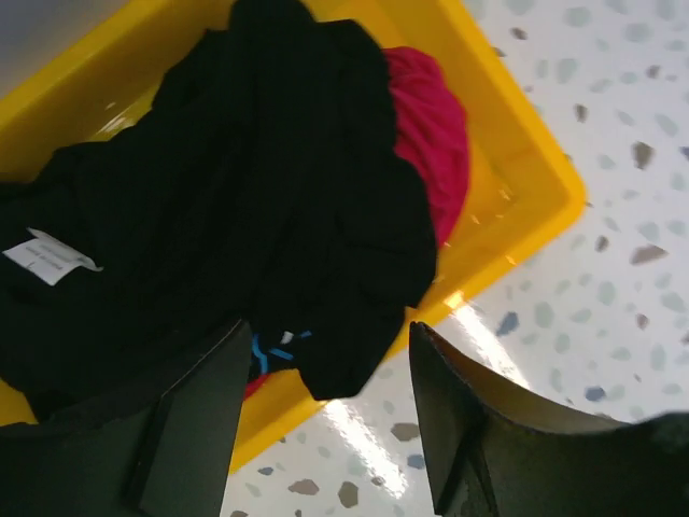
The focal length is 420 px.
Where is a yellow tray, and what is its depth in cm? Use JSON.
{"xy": [94, 91], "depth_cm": 24.0}
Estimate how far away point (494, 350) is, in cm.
31.1
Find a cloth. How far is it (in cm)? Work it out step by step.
Pixel: (432, 119)
Edges: (421, 52), (443, 244)
Span in the image = sqrt((443 - 421)^2 + (244 - 52)^2) = 193 px
Physical span: about 11.2 cm
Distance = focal length * physical span / span in the image = 420 * 11.2 / 193 = 24.4 cm
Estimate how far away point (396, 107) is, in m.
0.231
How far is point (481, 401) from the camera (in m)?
0.082
